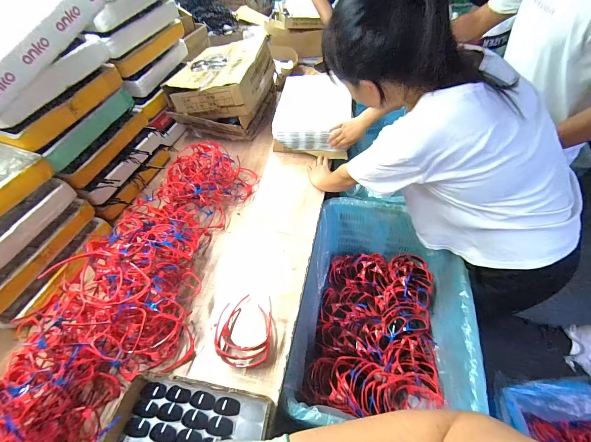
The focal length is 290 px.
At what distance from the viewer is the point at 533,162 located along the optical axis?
0.53 metres

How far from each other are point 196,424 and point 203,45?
170.7 centimetres

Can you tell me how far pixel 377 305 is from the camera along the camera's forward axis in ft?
3.41

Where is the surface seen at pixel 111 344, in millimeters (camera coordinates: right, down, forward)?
(-434, 291, 683)

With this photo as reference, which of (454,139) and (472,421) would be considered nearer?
(472,421)

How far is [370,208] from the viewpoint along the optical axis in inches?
40.42

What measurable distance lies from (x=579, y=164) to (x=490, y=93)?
169.3cm

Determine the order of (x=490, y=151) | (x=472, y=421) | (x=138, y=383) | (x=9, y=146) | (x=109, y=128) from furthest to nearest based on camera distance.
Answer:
(x=109, y=128) → (x=9, y=146) → (x=138, y=383) → (x=490, y=151) → (x=472, y=421)

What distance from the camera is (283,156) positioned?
3.737ft

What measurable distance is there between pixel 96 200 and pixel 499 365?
1.44 meters

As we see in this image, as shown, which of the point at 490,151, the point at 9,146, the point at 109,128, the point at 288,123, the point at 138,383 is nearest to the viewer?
the point at 490,151

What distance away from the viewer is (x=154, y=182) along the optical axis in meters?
1.13

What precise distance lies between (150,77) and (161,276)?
804 mm

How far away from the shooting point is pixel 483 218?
25.89 inches

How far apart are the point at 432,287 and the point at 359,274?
9.95 inches

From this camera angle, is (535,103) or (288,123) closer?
(535,103)

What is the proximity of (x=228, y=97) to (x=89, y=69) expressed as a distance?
1.379 ft

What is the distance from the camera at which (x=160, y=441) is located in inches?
23.78

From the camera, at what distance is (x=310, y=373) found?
0.85 m

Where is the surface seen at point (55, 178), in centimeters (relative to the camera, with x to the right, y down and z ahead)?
(-65.3, -11.5, 78.5)

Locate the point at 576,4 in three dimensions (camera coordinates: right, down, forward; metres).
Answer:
(0.656, -0.506, 0.675)

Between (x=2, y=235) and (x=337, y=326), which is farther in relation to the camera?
(x=337, y=326)

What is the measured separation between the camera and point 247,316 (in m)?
0.76
